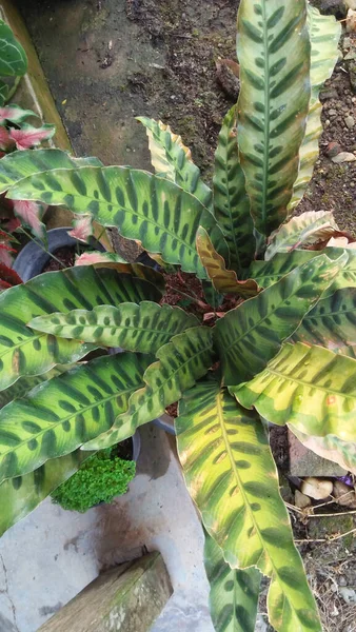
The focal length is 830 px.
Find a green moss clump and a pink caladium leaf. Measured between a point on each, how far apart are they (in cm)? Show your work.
Green moss clump: at (95, 481), depth ≈ 138.4 cm
Pink caladium leaf: at (98, 258), depth ≈ 127.0 cm
Offset across the image ≈ 36.7 cm
Depth offset = 138.4 − 127.0 = 11.4 cm
Total distance = √(offset across the image² + depth offset²) = √(36.7² + 11.4²) = 38.4 cm
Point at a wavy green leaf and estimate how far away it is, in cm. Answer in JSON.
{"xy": [130, 209], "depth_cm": 116.1}
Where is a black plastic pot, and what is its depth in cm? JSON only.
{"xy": [40, 257], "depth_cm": 149.4}
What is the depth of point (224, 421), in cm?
114.5
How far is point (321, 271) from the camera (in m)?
1.01
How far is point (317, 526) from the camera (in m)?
1.61
